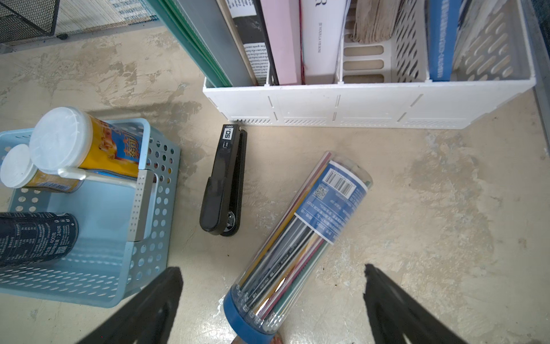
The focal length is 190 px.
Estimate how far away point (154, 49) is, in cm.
40.2
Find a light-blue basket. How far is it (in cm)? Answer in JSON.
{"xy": [109, 267], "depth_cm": 31.0}
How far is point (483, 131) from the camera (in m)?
0.248
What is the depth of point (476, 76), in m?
0.229
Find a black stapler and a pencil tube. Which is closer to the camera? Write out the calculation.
Black stapler: pixel (222, 199), depth ≈ 24.2 cm
Pencil tube: pixel (262, 296), depth ≈ 20.7 cm
Comparison: 20.7 < 24.2
Closer to the camera: pencil tube
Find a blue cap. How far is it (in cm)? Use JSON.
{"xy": [247, 332], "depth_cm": 19.3}
